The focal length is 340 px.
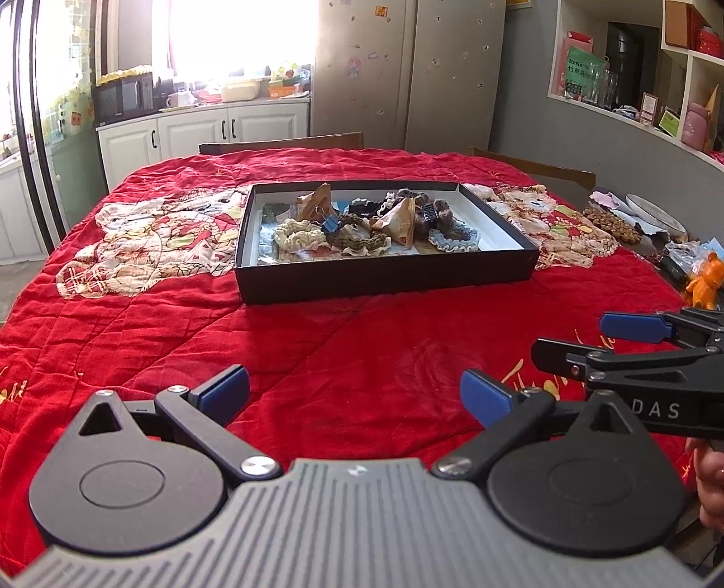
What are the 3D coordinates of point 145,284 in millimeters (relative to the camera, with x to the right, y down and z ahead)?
(-233, -3, 316)

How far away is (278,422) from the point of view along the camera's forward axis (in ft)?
0.682

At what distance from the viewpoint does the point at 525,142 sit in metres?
1.379

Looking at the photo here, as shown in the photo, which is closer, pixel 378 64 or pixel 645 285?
pixel 645 285

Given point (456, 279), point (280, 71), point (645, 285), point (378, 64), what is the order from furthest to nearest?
point (280, 71) > point (378, 64) > point (645, 285) > point (456, 279)

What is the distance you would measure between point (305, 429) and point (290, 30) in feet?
7.861

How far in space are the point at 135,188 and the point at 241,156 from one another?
247 mm

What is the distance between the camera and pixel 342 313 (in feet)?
0.996

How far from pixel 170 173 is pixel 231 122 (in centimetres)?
131.6

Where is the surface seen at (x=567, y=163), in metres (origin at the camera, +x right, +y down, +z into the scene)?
(0.865, -0.515, 1.134)

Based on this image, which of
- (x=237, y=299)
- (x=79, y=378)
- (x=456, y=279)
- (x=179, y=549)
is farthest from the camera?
(x=456, y=279)

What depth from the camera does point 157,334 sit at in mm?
259

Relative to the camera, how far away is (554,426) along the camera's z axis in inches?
3.15

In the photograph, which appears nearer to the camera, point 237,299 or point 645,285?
point 237,299

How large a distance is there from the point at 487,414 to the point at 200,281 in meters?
0.307

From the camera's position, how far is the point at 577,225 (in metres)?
0.518

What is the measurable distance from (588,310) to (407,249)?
0.229 metres

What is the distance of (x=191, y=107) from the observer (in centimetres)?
156.5

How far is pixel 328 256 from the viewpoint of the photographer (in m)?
0.370

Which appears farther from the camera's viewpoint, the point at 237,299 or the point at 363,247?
the point at 363,247

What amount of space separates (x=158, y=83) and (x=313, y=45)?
1056mm

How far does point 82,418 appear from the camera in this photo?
0.217 feet

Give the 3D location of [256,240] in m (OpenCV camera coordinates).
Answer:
(-0.121, -0.056, 0.386)
